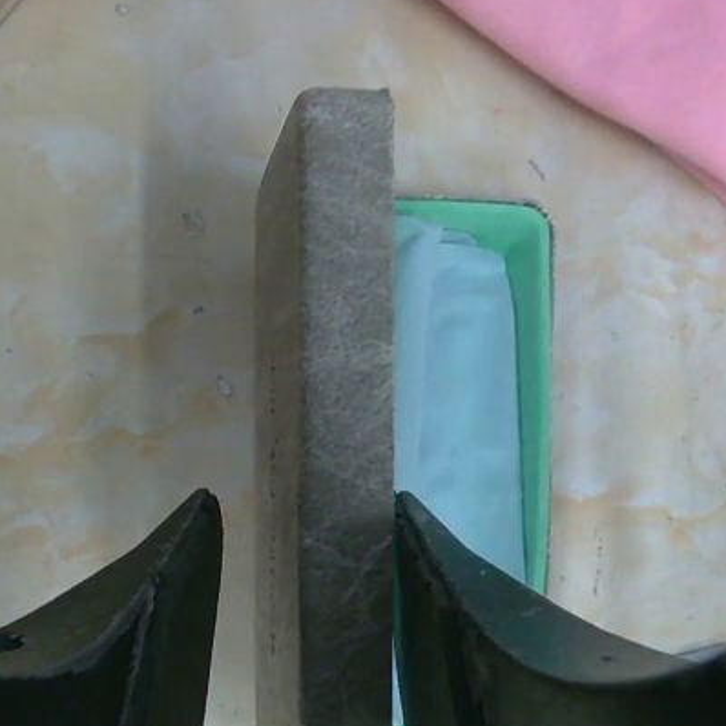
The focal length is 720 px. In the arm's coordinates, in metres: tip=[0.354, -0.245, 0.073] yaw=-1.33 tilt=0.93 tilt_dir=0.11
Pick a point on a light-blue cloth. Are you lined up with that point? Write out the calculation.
Light-blue cloth: at (458, 431)
Where the gripper would land, going straight down: (303, 510)
Gap right in the image ≈ 0.053 m
Gap up in the image ≈ 0.018 m
Image right, in the arm's axes = (cos(yaw), sin(yaw)) = (cos(-1.33), sin(-1.33)) = (0.238, -0.971)
Image up, in the arm's axes = (-sin(yaw), cos(yaw)) = (0.971, 0.238)
Move = gap right × image right + gap up × image up = 0.053 × (0.238, -0.971) + 0.018 × (0.971, 0.238) = (0.030, -0.047) m
Target = tip + move = (0.354, -0.245) + (0.030, -0.047) = (0.384, -0.292) m
Distance to move = √(0.030² + (-0.047)²) = 0.056 m
Lined up (within 0.02 m)? 0.056 ≥ 0.02, so no
